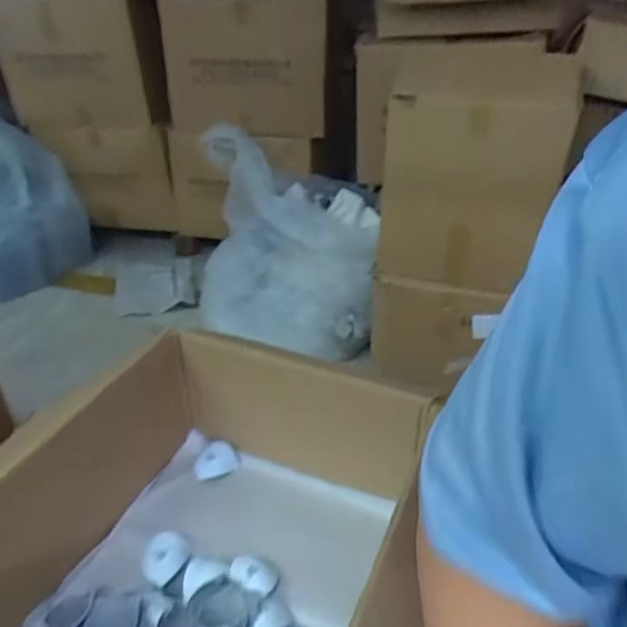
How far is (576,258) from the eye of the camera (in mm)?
200

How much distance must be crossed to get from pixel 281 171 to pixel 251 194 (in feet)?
0.94

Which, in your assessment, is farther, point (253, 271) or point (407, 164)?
point (253, 271)

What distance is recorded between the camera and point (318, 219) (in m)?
1.58

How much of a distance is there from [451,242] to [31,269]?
5.476ft

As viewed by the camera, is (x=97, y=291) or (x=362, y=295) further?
(x=97, y=291)

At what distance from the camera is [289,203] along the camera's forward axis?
5.248ft

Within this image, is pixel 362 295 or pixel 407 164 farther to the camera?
pixel 362 295

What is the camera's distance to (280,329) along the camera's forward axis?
1.56m

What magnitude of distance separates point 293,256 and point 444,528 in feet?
4.24

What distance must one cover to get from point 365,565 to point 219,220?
1533 millimetres

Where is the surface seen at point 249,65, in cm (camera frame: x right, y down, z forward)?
(-20.4, -78.8, 183.3)

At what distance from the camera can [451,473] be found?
11.59 inches

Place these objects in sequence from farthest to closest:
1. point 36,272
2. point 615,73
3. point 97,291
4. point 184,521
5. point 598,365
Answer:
point 36,272
point 97,291
point 615,73
point 184,521
point 598,365

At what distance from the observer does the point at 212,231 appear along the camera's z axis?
2.09m

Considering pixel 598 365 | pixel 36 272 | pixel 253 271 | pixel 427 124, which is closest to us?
pixel 598 365

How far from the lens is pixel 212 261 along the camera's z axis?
1.66 metres

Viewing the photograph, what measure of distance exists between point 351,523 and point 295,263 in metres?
0.90

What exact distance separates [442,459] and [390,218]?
0.99 m

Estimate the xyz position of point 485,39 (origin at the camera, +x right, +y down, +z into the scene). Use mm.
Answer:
(434, -693, 1458)

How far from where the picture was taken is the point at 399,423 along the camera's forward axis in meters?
0.66

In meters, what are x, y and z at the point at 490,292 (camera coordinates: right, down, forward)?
(0.365, -0.043, 1.189)

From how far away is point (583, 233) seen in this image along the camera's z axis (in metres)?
0.20
